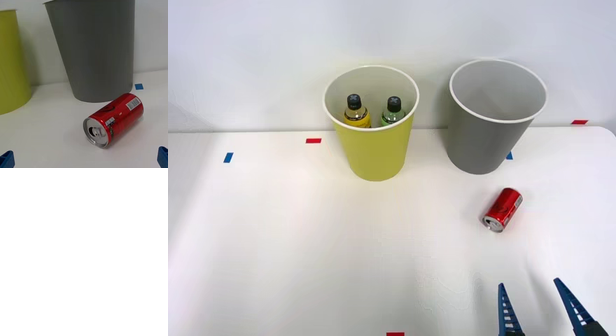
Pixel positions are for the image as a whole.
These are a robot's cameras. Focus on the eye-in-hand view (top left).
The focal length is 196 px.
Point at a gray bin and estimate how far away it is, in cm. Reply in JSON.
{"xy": [94, 48], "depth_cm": 38.5}
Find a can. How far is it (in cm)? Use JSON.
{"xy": [114, 119], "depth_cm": 29.7}
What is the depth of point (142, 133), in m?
0.326
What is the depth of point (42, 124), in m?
0.403
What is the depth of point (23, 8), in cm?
52.1
